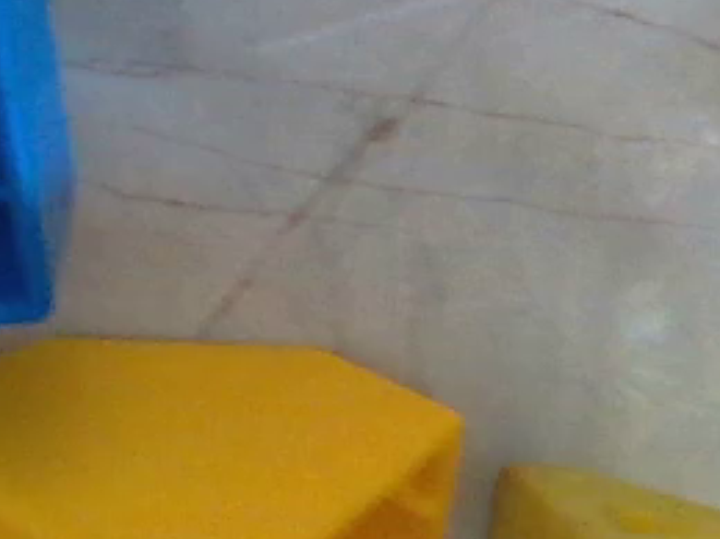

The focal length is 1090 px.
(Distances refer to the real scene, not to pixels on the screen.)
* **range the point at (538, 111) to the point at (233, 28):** 24mm.
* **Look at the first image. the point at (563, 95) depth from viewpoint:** 84mm.
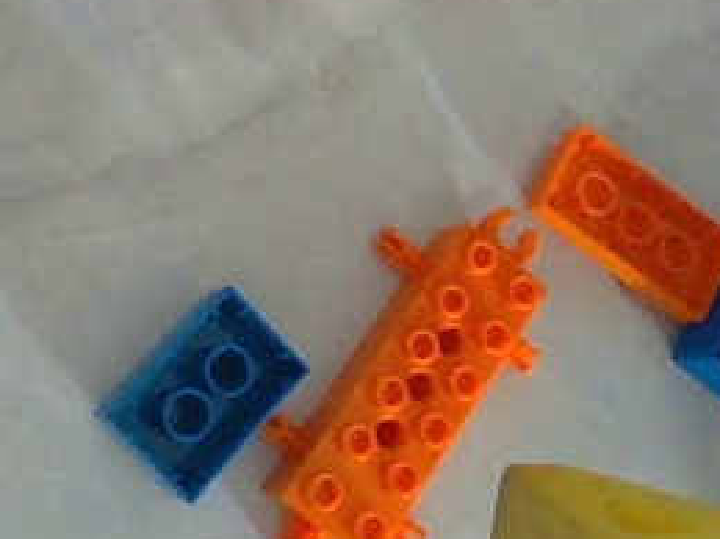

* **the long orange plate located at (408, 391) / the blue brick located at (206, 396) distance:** 61mm.
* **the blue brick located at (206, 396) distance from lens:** 288mm.
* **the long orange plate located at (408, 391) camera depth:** 318mm.
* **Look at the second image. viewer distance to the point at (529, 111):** 363mm.
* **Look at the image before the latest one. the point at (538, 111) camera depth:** 84mm.
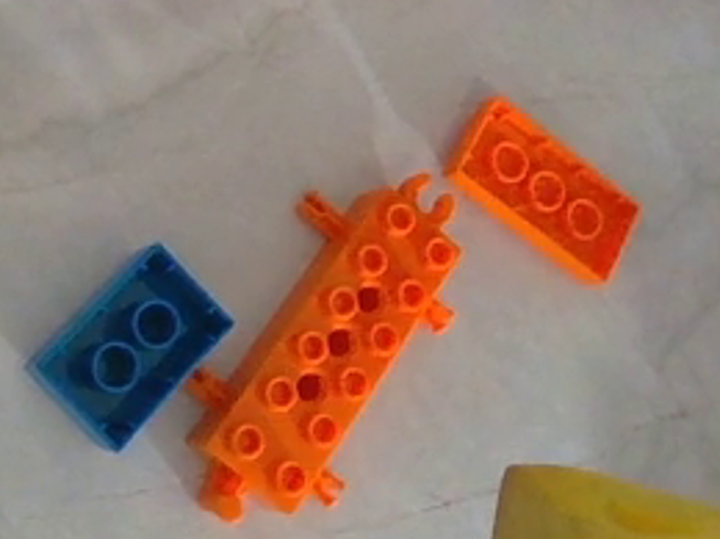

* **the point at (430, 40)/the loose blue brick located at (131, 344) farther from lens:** The point at (430, 40).
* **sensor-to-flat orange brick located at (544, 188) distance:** 375mm.
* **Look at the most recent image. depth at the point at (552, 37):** 393mm.
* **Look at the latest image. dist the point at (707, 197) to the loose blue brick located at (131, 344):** 225mm.
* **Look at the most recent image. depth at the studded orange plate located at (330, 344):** 328mm.
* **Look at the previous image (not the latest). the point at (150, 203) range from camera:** 309mm.
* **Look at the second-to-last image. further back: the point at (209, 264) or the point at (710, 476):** The point at (710, 476).
